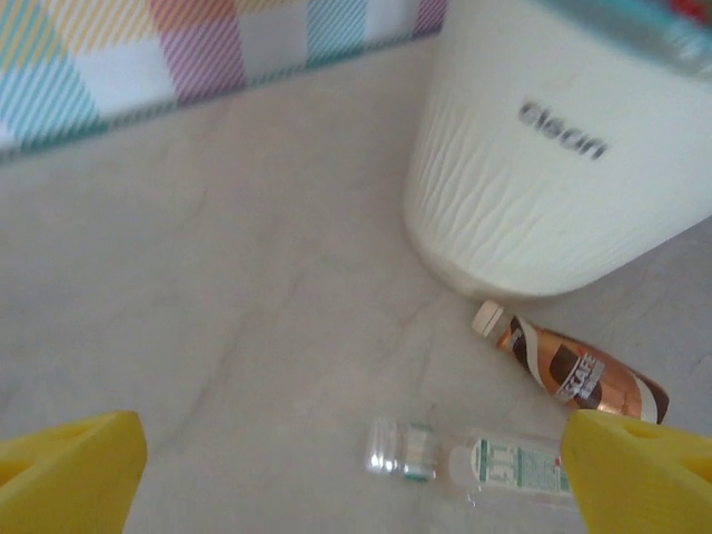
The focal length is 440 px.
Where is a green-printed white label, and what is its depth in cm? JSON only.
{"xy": [501, 464], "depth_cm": 31.6}
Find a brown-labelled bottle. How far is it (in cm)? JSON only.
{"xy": [584, 377], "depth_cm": 35.8}
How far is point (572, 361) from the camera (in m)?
0.36
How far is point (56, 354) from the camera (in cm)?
37.3
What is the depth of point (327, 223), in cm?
46.2
